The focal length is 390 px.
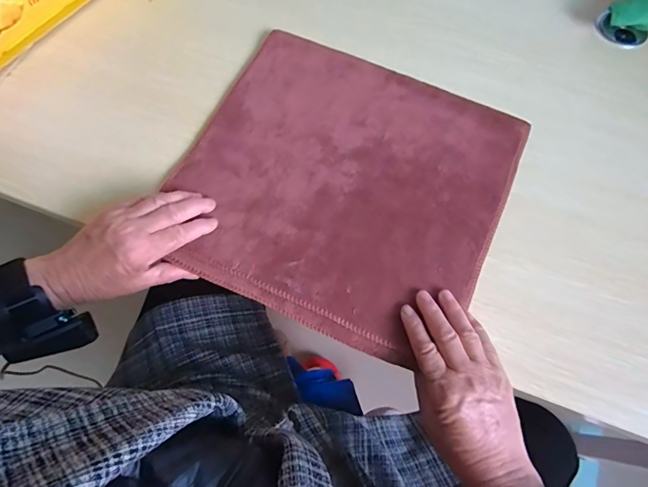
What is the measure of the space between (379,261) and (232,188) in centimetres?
17.2

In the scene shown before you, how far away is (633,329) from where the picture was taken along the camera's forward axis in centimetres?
38.6

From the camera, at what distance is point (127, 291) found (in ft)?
1.211

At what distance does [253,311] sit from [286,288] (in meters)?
0.193

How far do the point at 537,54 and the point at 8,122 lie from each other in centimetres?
66.6

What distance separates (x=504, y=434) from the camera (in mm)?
316

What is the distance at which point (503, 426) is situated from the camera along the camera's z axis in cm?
31.7

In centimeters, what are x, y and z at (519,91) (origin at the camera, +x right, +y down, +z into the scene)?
(24.1, -18.6, 48.2)

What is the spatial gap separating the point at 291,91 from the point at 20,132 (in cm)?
31.3

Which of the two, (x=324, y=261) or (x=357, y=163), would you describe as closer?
(x=324, y=261)

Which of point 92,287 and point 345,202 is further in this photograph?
point 345,202

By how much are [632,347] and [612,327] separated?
2.4 centimetres

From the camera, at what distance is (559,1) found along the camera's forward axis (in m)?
0.565

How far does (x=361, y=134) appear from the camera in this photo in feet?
1.466

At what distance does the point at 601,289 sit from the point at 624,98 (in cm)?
27.8

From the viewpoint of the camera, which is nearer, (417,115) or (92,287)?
(92,287)

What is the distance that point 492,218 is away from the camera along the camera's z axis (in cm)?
41.2

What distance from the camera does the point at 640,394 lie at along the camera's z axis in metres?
0.363

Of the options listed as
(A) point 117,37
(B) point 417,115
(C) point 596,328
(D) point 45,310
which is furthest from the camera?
(A) point 117,37

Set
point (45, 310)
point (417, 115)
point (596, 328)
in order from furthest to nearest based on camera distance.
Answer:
1. point (417, 115)
2. point (596, 328)
3. point (45, 310)

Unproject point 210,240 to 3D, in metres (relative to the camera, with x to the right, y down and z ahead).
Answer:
(-0.114, -0.003, 0.395)

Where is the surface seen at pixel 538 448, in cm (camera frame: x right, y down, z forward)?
(27.7, 26.4, 50.5)

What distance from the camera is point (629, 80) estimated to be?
0.518m
